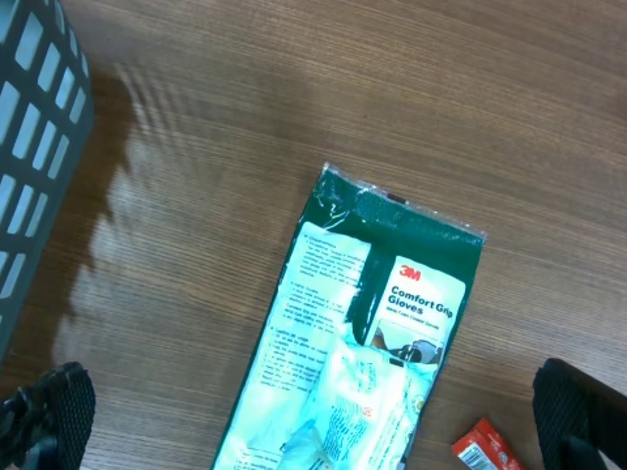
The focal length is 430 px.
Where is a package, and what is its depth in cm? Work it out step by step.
Position in the image: (375, 278)
Opposite edges: (268, 315), (437, 375)
Apparent span = sqrt((437 - 268)**2 + (375 - 315)**2) = 179 px
Actual span ~ 12.6 cm
Distance from the camera = focal length * actual span / apparent span = 430 * 12.6 / 179 = 30.3 cm
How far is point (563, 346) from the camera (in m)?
0.33
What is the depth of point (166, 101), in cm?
31.2
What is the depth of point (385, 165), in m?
0.33
